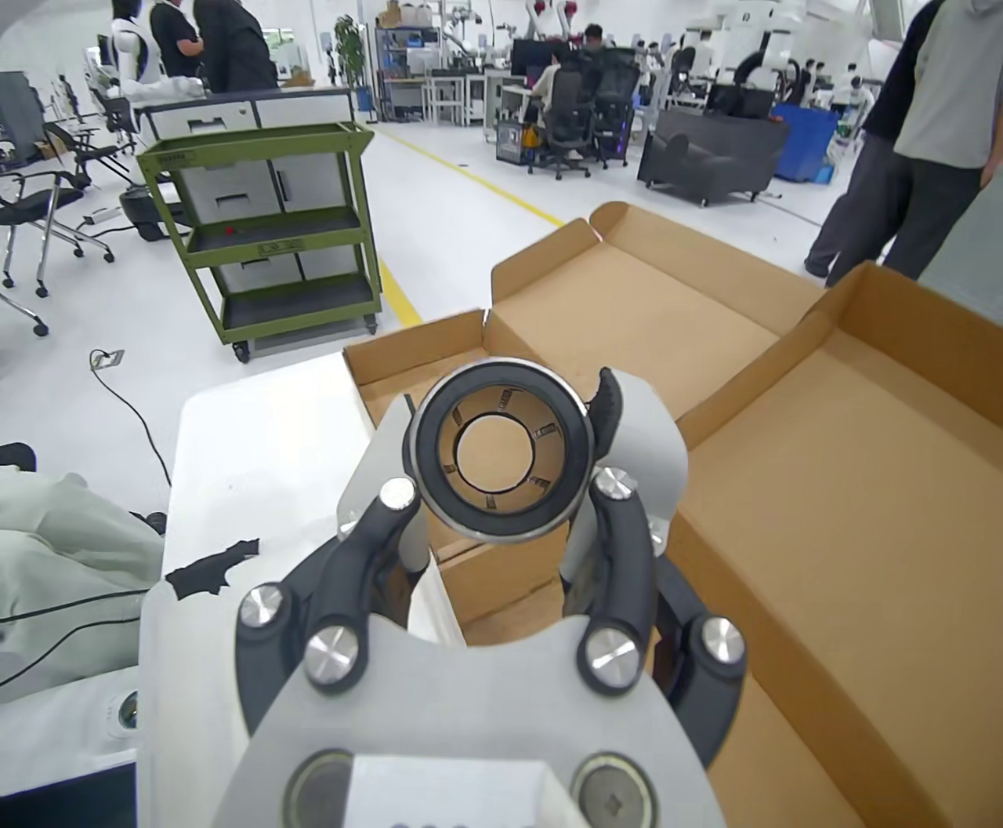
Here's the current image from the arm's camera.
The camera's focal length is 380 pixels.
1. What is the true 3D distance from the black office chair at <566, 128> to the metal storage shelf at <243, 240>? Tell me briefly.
I get 3.122m.
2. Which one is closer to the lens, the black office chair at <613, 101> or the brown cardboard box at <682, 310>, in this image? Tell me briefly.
It's the brown cardboard box.
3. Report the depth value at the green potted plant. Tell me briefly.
Around 4.561m.
